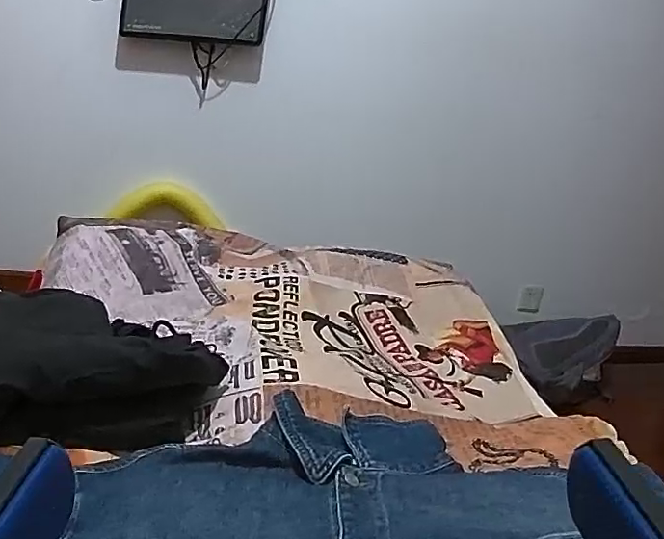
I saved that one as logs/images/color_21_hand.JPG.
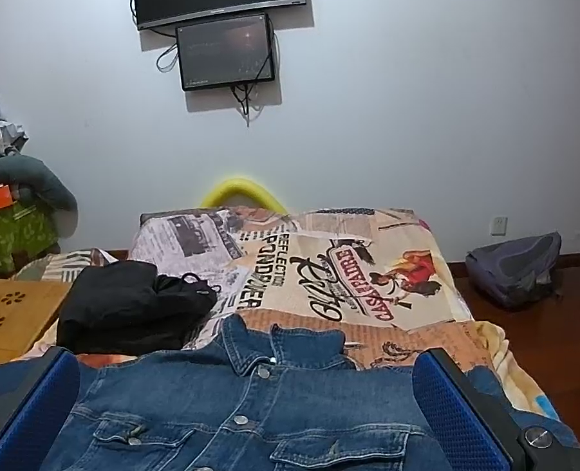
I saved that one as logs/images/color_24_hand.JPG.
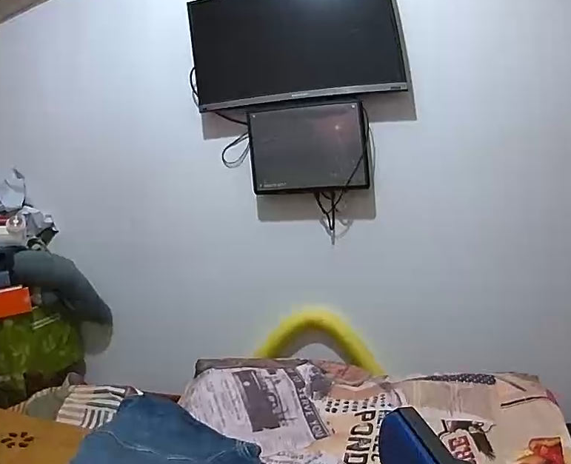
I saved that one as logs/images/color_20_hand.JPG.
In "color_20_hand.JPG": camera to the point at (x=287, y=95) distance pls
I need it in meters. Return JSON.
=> {"result_m": 1.49}
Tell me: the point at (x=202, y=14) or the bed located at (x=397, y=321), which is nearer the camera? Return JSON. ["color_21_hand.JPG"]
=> {"result": "bed located at (x=397, y=321)"}
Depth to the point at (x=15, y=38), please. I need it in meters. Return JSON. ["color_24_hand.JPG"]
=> {"result_m": 1.50}
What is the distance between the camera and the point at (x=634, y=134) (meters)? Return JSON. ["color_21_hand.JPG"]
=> {"result_m": 1.89}
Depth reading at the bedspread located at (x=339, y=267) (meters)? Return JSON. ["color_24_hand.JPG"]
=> {"result_m": 0.89}
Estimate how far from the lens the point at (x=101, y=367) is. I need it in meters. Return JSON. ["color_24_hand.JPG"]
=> {"result_m": 0.56}
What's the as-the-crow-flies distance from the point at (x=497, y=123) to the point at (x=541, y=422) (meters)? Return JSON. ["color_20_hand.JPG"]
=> {"result_m": 1.02}
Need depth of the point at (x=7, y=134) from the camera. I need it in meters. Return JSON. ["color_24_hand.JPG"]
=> {"result_m": 1.63}
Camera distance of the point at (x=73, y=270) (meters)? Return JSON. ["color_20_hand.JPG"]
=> {"result_m": 1.66}
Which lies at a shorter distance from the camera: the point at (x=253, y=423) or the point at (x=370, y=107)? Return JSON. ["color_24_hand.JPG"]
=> {"result": "point at (x=253, y=423)"}
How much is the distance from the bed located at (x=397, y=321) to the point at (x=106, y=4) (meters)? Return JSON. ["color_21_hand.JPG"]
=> {"result_m": 1.22}
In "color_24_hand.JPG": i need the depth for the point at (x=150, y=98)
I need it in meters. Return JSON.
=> {"result_m": 1.63}
